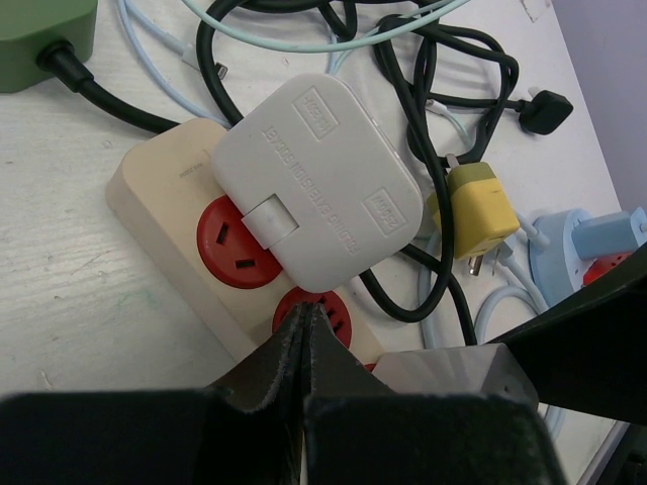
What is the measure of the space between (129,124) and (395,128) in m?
0.161

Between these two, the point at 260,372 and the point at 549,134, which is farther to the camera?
the point at 549,134

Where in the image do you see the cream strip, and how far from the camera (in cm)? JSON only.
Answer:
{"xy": [163, 193], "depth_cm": 13.6}

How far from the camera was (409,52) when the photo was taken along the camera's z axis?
0.918 feet

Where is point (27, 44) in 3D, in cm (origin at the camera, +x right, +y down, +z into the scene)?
(-9.6, -6.4, 12.4)

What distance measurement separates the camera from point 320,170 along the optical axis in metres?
0.128

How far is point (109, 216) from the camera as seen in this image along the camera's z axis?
14.8cm

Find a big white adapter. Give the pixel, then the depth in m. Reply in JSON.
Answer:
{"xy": [318, 177], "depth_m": 0.129}

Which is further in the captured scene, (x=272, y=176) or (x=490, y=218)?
(x=490, y=218)

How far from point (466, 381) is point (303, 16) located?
213 millimetres

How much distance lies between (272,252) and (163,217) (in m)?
0.039

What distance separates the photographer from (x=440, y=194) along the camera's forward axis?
22.6 centimetres

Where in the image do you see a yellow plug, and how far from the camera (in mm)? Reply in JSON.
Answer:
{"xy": [470, 207], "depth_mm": 216}

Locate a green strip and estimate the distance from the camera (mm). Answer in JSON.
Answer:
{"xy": [40, 30], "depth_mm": 124}

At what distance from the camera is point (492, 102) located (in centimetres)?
31.9

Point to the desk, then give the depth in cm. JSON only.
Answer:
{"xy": [61, 263], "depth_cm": 13.6}

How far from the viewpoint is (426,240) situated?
0.823ft

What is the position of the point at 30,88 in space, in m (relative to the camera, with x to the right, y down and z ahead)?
(-0.109, -0.057, 0.142)

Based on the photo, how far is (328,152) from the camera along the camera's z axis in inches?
4.96

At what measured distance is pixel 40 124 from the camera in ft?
0.463

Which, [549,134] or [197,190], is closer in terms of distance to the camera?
[197,190]

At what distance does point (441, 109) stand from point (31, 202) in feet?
0.821
